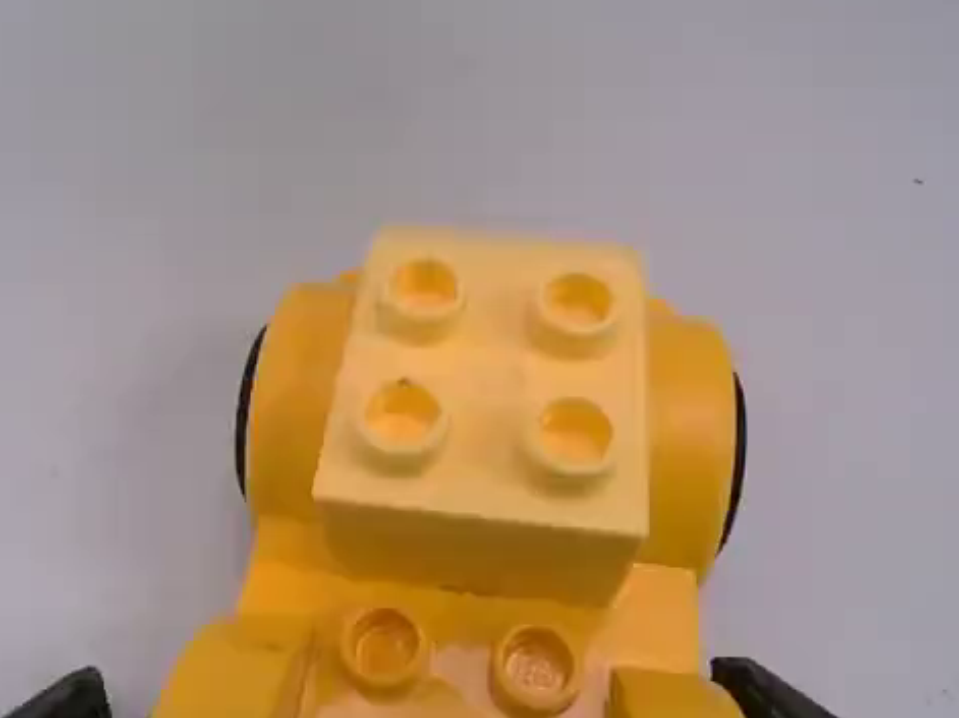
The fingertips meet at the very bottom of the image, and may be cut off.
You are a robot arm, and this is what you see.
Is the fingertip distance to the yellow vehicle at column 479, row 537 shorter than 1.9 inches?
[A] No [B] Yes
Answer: B
